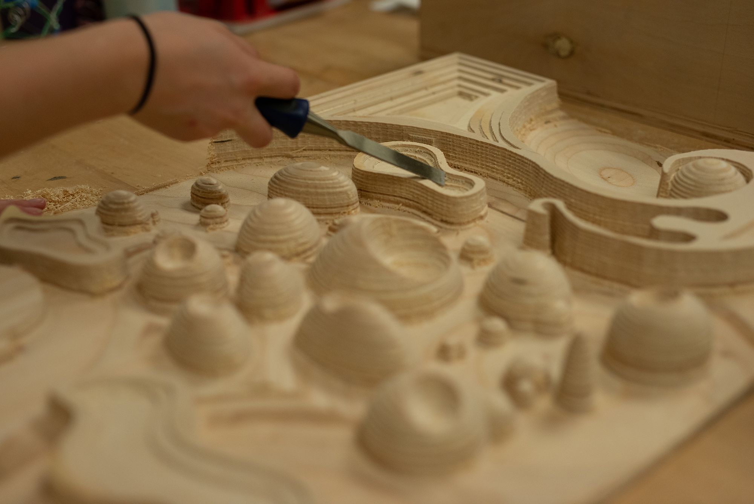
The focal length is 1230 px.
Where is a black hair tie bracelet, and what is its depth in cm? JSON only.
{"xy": [150, 65], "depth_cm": 70.1}
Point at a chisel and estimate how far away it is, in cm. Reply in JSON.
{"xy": [316, 125], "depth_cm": 79.5}
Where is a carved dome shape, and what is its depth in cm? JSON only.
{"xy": [389, 267], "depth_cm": 72.7}
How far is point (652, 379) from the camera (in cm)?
67.1
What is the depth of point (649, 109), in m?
1.048
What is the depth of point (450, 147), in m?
0.920
